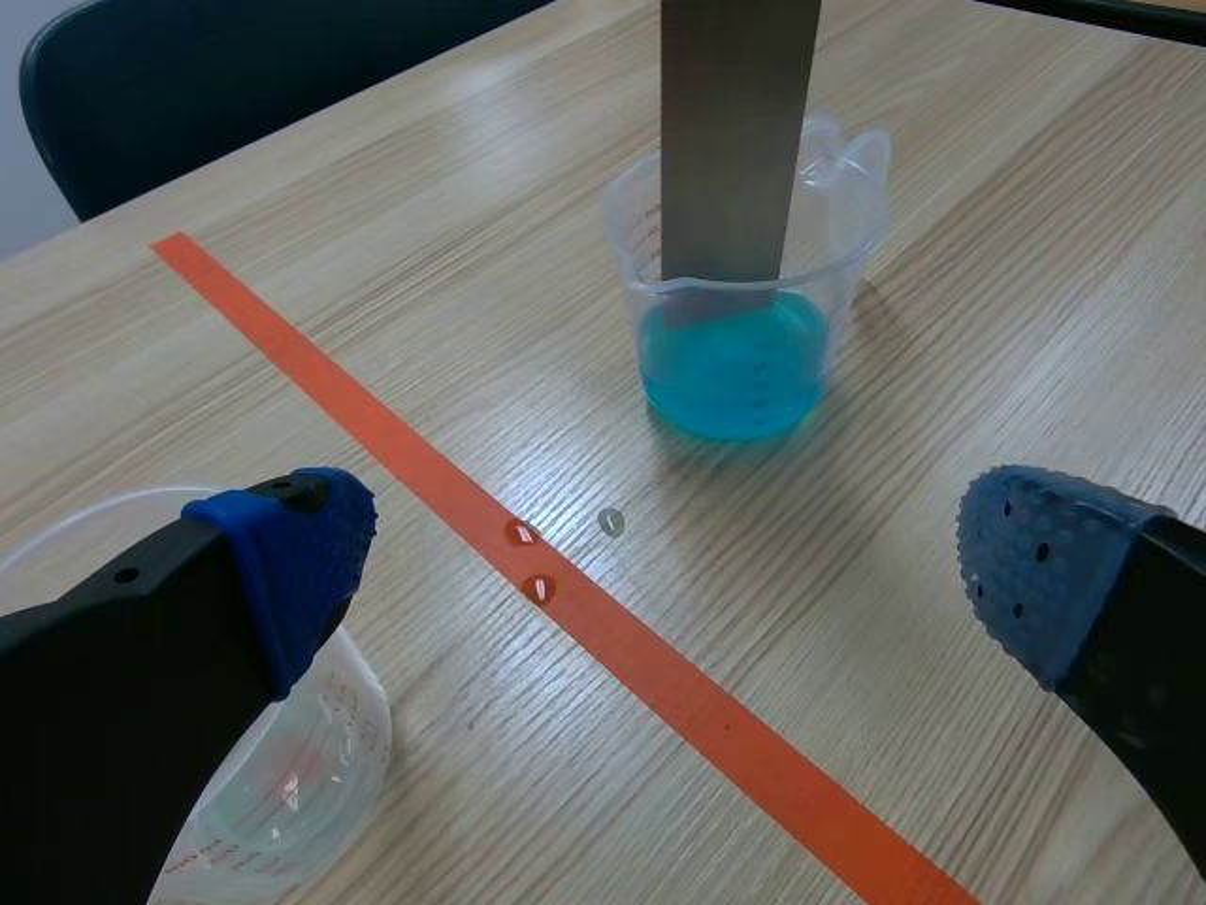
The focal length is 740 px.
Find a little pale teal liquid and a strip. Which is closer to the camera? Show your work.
Little pale teal liquid: pixel (739, 376), depth: about 26.0 cm
Strip: pixel (784, 783), depth: about 21.2 cm
Depths: 21.2 < 26.0
Closer to the camera: strip
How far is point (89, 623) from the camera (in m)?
0.066
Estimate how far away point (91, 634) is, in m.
0.067
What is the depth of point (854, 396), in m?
0.303
